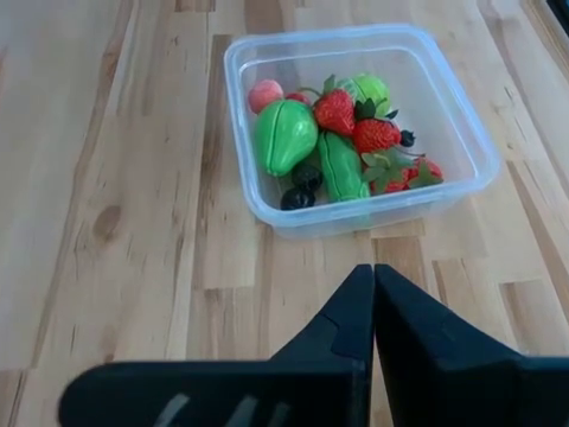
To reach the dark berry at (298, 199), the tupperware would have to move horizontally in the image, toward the left.
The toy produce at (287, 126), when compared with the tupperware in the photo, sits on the left.
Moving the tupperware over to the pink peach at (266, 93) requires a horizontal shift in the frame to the left.
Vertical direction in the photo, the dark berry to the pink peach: up.
